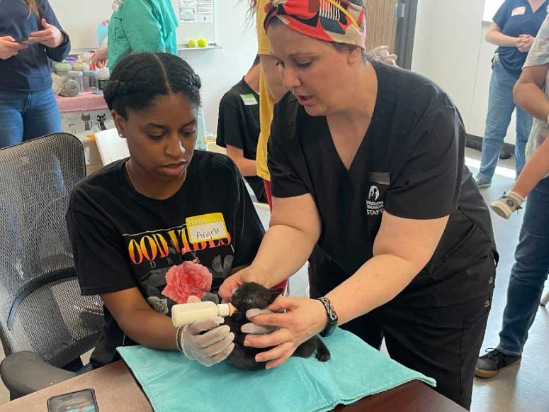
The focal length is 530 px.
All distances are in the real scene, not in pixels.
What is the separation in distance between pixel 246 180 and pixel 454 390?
4.50ft

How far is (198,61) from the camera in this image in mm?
4600

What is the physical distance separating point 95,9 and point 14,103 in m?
1.76

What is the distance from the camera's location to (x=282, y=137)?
3.80ft

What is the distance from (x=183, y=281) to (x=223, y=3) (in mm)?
3861

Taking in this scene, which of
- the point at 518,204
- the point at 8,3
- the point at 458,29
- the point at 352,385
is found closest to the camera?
the point at 352,385

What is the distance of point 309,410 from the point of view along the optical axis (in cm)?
83

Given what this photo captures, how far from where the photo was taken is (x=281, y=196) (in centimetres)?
117

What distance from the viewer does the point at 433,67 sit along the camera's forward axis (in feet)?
17.6

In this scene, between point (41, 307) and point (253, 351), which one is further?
point (41, 307)

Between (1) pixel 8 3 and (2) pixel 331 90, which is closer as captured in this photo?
(2) pixel 331 90

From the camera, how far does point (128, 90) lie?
1.12m

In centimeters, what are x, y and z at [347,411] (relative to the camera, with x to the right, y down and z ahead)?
(12, 33, 84)

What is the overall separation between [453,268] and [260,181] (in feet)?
4.21

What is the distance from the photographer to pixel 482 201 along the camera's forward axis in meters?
1.20

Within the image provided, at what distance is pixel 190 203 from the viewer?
48.1 inches

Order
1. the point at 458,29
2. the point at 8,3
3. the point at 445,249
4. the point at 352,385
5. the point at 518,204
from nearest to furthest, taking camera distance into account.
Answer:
the point at 352,385 → the point at 445,249 → the point at 518,204 → the point at 8,3 → the point at 458,29

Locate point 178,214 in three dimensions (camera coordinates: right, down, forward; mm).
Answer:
(-215, 19, 1204)

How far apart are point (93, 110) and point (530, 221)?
117 inches

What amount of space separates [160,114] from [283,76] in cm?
29

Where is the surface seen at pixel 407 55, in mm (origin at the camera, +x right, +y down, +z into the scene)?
(1384, -1560, 5421)

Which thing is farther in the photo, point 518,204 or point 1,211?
point 518,204

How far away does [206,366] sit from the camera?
0.94 m
